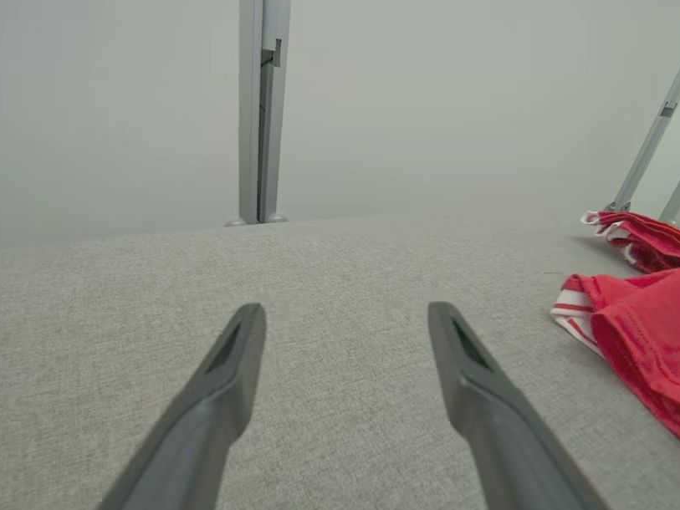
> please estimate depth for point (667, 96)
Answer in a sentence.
It's roughly 0.923 metres from the lens.
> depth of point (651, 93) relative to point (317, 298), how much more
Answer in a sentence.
That's about 0.627 metres.
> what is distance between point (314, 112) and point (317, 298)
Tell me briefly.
roughly 0.445 metres
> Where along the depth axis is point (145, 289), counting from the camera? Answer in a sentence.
I'd estimate 0.266 metres.
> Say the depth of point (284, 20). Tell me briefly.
0.557 metres.
